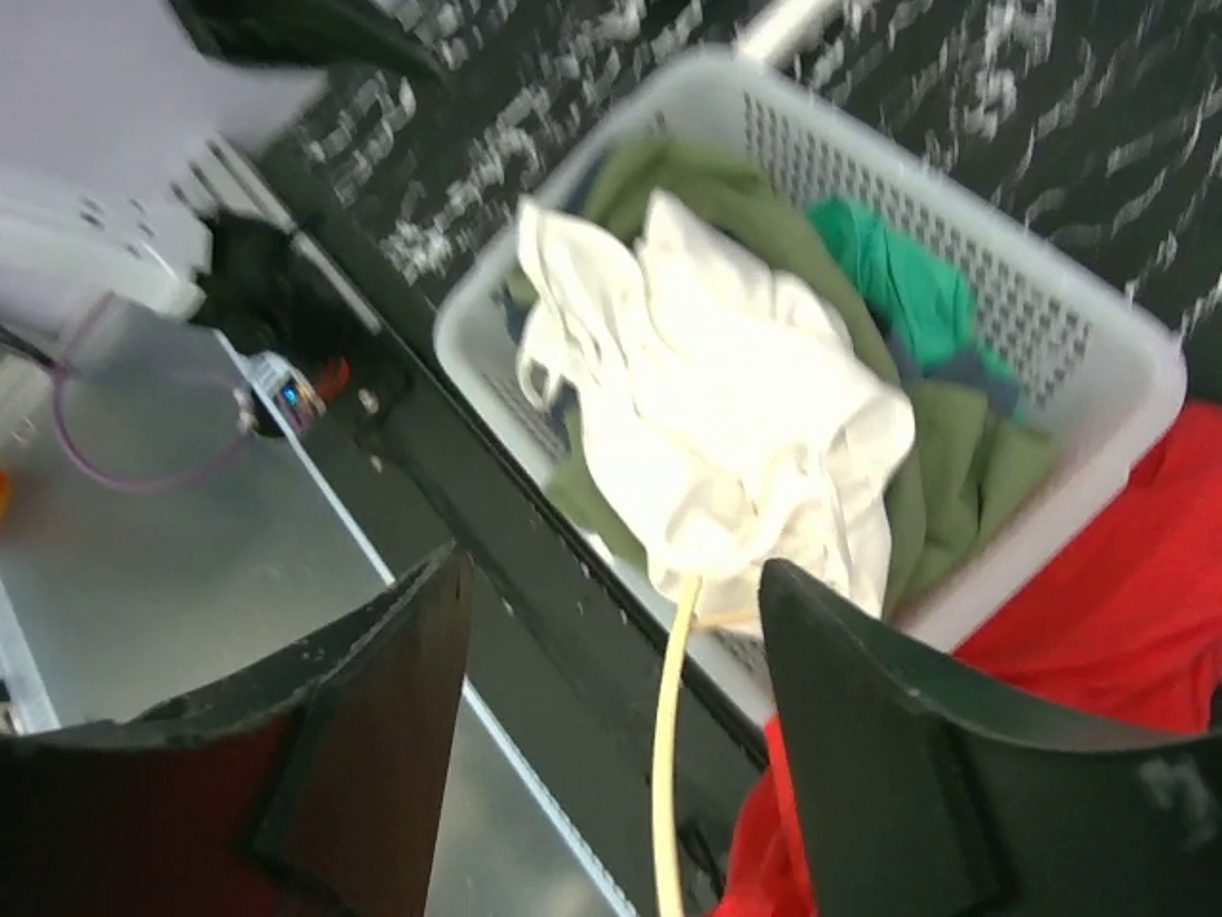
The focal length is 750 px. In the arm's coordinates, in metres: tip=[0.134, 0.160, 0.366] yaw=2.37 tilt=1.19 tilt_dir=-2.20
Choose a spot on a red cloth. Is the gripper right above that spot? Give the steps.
Red cloth: at (1114, 635)
Spot straight below the gripper: (805, 653)
Offset right in the picture ≈ 0.159 m
Offset up in the picture ≈ 0.001 m
Picture right, in the arm's axes = (cos(yaw), sin(yaw)) = (cos(2.37), sin(2.37)) = (-0.717, 0.697)
Picture up, in the arm's axes = (-sin(yaw), cos(yaw)) = (-0.697, -0.717)
Move = offset right · picture right + offset up · picture up = 0.159 · (-0.717, 0.697) + 0.001 · (-0.697, -0.717) = (-0.115, 0.110) m
Target = tip + move = (0.134, 0.160) + (-0.115, 0.110) = (0.019, 0.270) m
Distance to move = √((-0.115)² + 0.110²) = 0.159 m
Lined up (within 0.02 m)? 0.159 ≥ 0.02, so no
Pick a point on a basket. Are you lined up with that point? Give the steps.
Basket: at (1096, 363)
Spot straight below the gripper: (805, 653)
Offset right in the picture ≈ 0.162 m
Offset up in the picture ≈ 0.129 m
Picture right, in the arm's axes = (cos(yaw), sin(yaw)) = (cos(2.37), sin(2.37)) = (-0.717, 0.697)
Picture up, in the arm's axes = (-sin(yaw), cos(yaw)) = (-0.697, -0.717)
Move = offset right · picture right + offset up · picture up = 0.162 · (-0.717, 0.697) + 0.129 · (-0.697, -0.717) = (-0.206, 0.020) m
Target = tip + move = (0.134, 0.160) + (-0.206, 0.020) = (-0.072, 0.180) m
Distance to move = √((-0.206)² + 0.020²) = 0.207 m
Lined up (within 0.02 m)? 0.207 ≥ 0.02, so no
